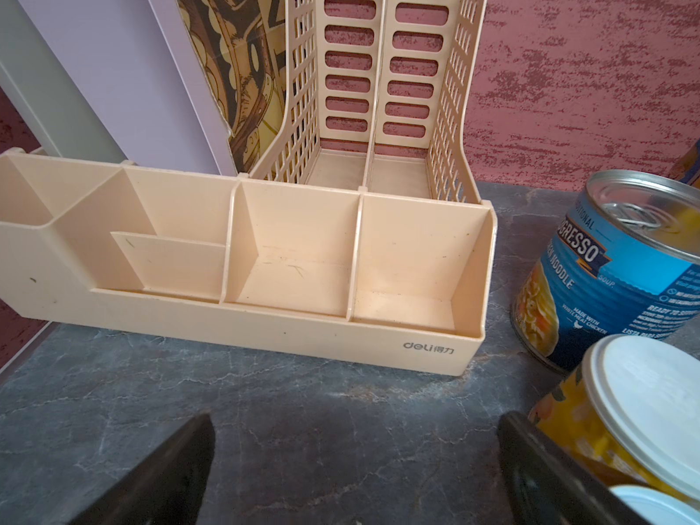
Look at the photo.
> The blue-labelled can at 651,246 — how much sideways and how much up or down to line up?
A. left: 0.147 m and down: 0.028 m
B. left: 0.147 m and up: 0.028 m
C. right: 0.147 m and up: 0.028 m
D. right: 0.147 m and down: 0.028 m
C
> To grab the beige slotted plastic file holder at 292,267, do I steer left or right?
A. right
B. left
B
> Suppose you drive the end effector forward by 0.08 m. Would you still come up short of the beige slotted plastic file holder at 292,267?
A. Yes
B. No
A
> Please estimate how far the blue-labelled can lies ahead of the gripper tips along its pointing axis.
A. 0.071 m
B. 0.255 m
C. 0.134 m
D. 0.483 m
A
